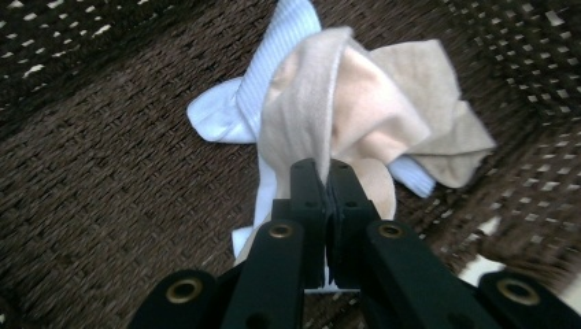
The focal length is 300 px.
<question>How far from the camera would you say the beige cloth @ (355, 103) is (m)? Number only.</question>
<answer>0.159</answer>
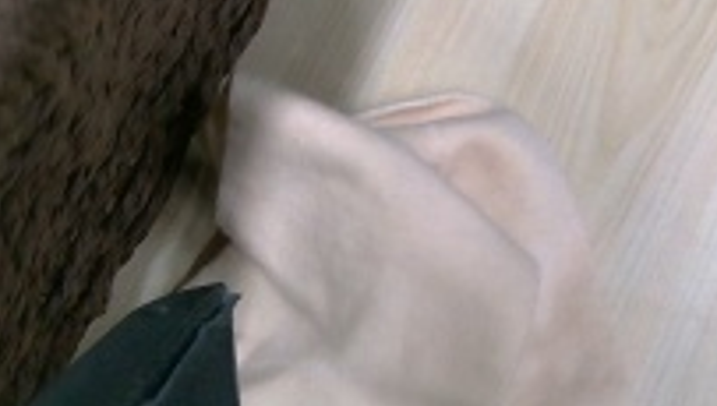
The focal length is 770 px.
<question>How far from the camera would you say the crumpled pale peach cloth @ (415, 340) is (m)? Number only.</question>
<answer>0.175</answer>
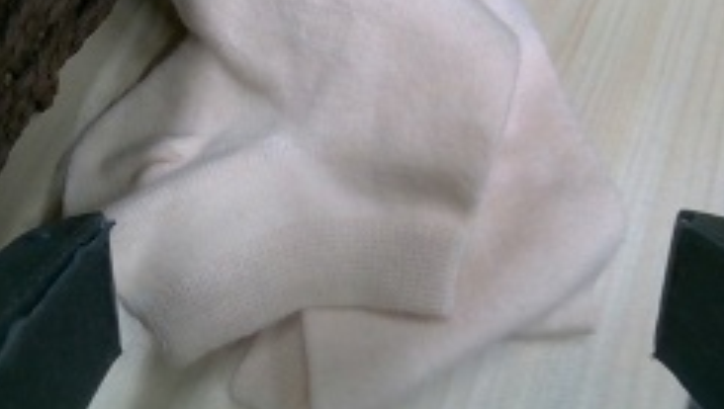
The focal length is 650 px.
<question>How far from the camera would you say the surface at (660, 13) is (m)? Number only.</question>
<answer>0.200</answer>
